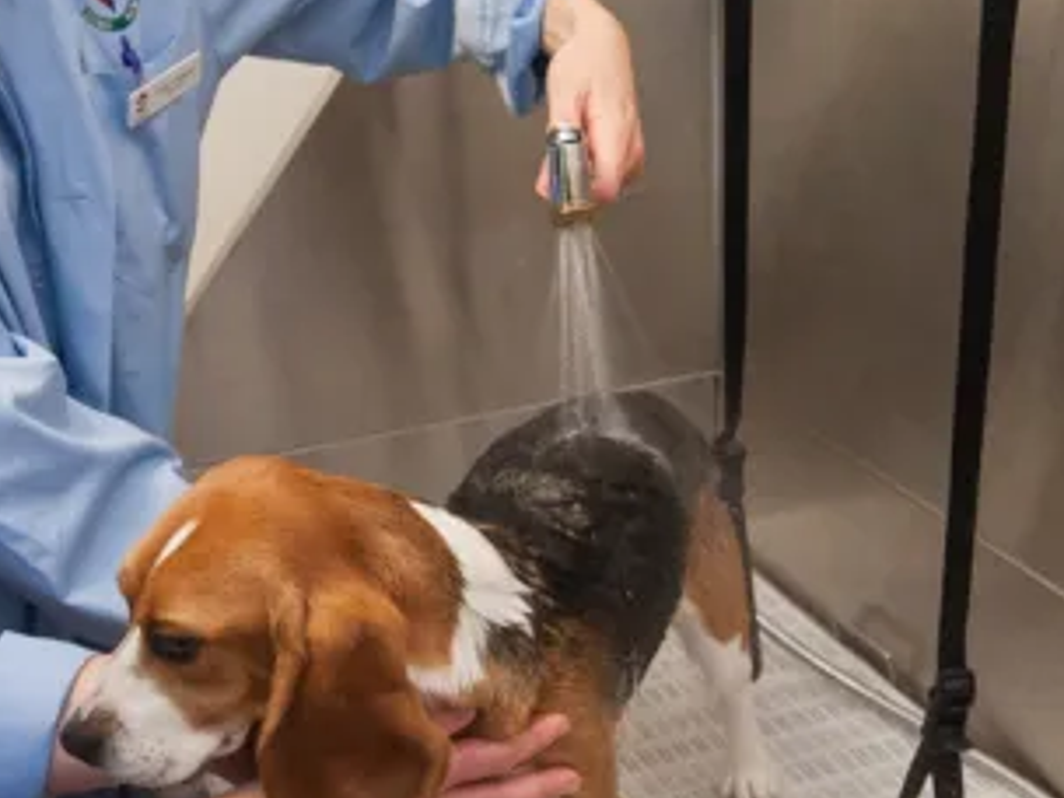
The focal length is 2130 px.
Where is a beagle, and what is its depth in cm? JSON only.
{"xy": [456, 631], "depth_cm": 127.5}
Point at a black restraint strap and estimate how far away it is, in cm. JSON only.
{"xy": [964, 495], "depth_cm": 136.7}
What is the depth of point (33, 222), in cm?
138.4
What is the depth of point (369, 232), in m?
1.883
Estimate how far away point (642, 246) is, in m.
1.926
